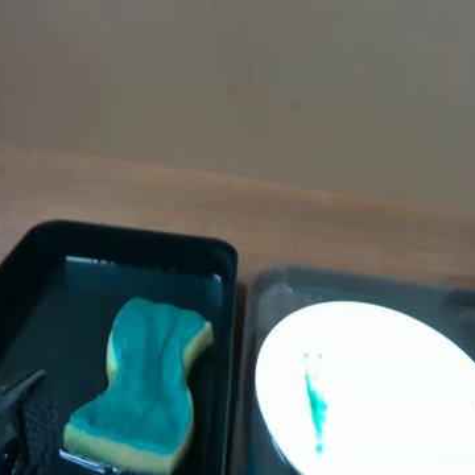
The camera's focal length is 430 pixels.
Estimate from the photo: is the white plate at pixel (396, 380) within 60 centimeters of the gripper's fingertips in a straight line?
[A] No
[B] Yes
B
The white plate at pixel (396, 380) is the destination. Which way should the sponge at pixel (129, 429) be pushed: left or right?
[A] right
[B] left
A
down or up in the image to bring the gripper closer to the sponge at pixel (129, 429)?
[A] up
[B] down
B
